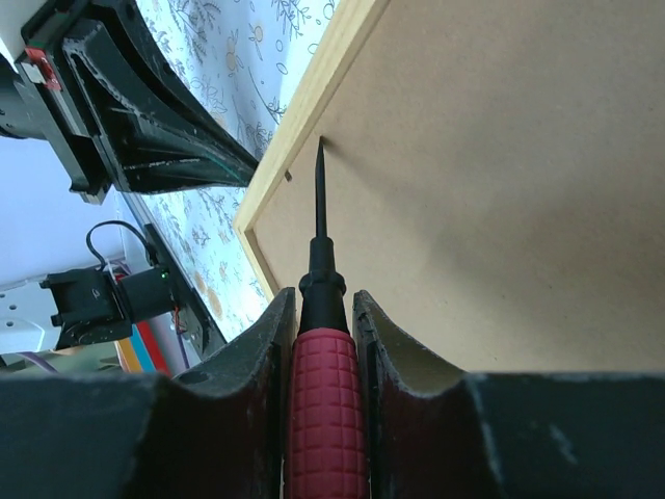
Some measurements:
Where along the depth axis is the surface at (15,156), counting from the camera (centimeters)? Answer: It's roughly 62.0 cm from the lens.
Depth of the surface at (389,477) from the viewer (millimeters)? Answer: Approximately 74 mm.
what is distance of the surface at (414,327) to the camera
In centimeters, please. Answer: 18.6 cm, roughly.
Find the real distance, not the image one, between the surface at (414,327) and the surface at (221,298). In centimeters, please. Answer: It comes to 28.2 cm.
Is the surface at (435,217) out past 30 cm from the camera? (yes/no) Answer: no
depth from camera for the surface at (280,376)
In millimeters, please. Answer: 87 mm from the camera.
